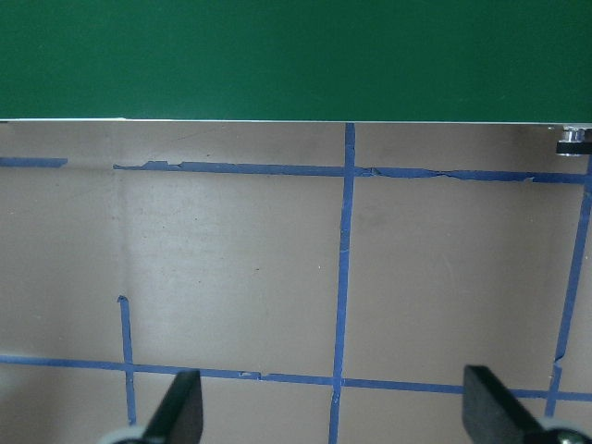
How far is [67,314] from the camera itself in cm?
50.2

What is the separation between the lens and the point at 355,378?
49.1cm

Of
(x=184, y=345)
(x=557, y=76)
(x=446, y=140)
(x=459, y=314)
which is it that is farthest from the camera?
(x=184, y=345)

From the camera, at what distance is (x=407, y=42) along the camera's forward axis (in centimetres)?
34.5

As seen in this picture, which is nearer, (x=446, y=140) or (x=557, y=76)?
(x=557, y=76)

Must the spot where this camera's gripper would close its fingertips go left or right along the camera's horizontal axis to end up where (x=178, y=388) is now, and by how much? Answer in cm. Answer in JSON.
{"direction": "left", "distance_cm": 4.8}

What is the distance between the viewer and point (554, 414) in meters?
0.481

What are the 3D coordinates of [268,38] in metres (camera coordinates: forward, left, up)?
(0.352, 0.024, 0.150)

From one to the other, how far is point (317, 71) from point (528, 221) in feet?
0.872

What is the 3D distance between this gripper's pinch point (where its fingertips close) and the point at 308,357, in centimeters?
34.3

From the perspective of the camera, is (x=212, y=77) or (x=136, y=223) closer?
(x=212, y=77)

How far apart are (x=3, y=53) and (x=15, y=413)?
17.15 inches

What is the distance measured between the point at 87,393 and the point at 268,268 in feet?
0.917

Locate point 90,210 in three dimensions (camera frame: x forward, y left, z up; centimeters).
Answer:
(47.3, 22.8, 1.3)

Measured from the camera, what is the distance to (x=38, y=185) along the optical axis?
471 mm

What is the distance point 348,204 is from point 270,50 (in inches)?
6.83

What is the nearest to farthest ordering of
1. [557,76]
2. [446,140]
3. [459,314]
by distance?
[557,76]
[446,140]
[459,314]

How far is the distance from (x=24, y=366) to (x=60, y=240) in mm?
173

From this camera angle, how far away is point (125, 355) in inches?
19.98

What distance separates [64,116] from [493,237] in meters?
0.427

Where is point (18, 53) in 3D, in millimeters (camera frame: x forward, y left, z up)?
(368, 241, 146)

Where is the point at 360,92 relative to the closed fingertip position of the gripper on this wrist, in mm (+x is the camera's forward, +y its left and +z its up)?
(194, -39, 165)

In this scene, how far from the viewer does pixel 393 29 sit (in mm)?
344

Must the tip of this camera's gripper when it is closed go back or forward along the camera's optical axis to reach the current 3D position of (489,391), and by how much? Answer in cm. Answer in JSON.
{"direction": "back", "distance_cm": 3.5}

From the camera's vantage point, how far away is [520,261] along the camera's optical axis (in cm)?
44.8

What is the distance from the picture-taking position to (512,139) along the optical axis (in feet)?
1.390
